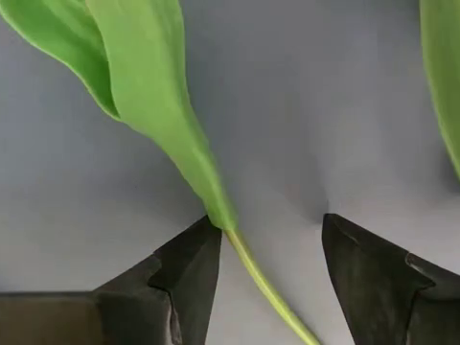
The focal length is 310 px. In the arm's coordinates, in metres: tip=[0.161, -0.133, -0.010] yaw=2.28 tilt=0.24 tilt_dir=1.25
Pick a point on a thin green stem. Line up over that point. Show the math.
Thin green stem: pixel (258, 278)
Going straight down, the gripper lands at: (266, 217)
Offset right in the picture ≈ -0.003 m
Offset up in the picture ≈ -0.029 m
Picture right, in the arm's axes = (cos(yaw), sin(yaw)) = (cos(2.28), sin(2.28)) = (-0.651, 0.759)
Picture up, in the arm's axes = (-sin(yaw), cos(yaw)) = (-0.759, -0.651)
Move = offset right * picture right + offset up * picture up = -0.003 * (-0.651, 0.759) + (-0.029) * (-0.759, -0.651) = (0.024, 0.017) m
Target = tip + move = (0.161, -0.133) + (0.024, 0.017) = (0.185, -0.116) m
Distance to move = sqrt(0.024^2 + 0.017^2) = 0.029 m
Already lined up (within 0.02 m)? 0.029 >= 0.02, so no
